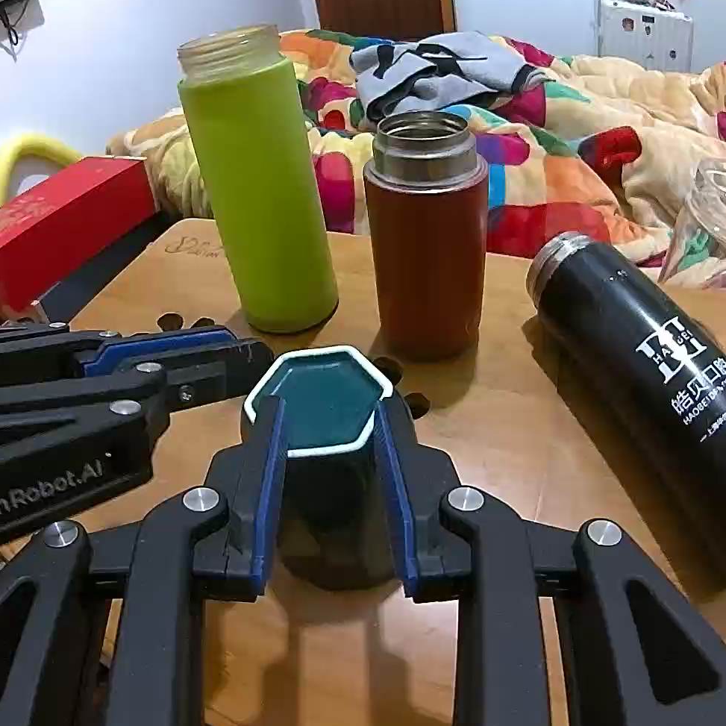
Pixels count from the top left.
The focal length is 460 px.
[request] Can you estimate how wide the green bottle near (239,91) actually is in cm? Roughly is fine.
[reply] In reality, the green bottle near (239,91) is 6 cm wide.
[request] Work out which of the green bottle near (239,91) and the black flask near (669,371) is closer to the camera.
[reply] In this photo, of the green bottle near (239,91) and the black flask near (669,371), the one closer to the camera is the black flask.
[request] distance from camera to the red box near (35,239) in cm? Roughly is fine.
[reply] In camera coordinates, the red box near (35,239) has a depth of 50 cm.
